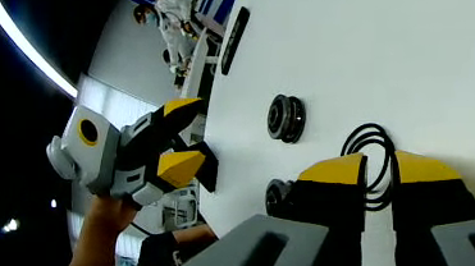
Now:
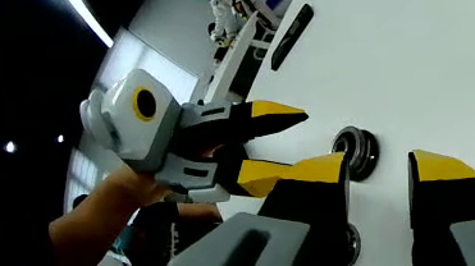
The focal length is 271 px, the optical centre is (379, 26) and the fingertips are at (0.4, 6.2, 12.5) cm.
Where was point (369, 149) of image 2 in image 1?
[295, 111]
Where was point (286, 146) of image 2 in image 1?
[239, 142]
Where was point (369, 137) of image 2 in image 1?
[295, 101]
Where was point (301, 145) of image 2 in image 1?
[252, 133]
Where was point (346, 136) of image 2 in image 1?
[276, 104]
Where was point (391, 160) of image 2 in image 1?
[313, 119]
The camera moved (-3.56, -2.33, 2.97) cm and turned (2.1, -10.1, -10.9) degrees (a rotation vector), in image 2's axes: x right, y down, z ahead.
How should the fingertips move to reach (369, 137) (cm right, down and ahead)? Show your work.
Match in image 1: (295, 101)
Lens distortion: small
With the camera's turn undone = (295, 101) rotated by (-2.1, 10.1, 10.9) degrees = (331, 96)
Disparity in y = 96 - 137 = -41 px
Pixels from centre = 96 - 26 = 70 px
Depth = (focal length × move down - pixels from centre × move ahead) / disparity = (271 × (-2.33) - 70 × 2.97) / (-41) = (-631.43 - 207.9) / (-41) = -839.33 / (-41) = 20.5 cm
Right of the camera ≈ -0.8 cm
Down from the camera ≈ 8.9 cm
Offset = (right, down, depth) - fingertips = (-0.8, 8.9, 20.5) - (0.4, 6.2, 12.5) = (-1.2, 2.7, 8.0) cm
Between the fingers? no
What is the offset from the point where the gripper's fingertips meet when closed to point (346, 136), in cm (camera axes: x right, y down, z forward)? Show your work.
Match in image 1: (276, 104)
Lens distortion: large, but it mostly cancels out here
With the camera's turn undone = (276, 104) rotated by (-2.1, 10.1, 10.9) degrees = (314, 95)
Disparity in y = 95 - 136 = -41 px
Pixels from centre = 95 - 26 = 69 px
Depth = (focal length × move down - pixels from centre × move ahead) / disparity = (271 × (-2.33) - 69 × 2.97) / (-41) = (-631.43 - 204.93) / (-41) = -836.36 / (-41) = 20.4 cm
Right of the camera ≈ -2.6 cm
Down from the camera ≈ 8.8 cm
Offset = (right, down, depth) - fingertips = (-2.6, 8.8, 20.4) - (0.4, 6.2, 12.5) = (-3.0, 2.6, 7.9) cm
Between the fingers? no
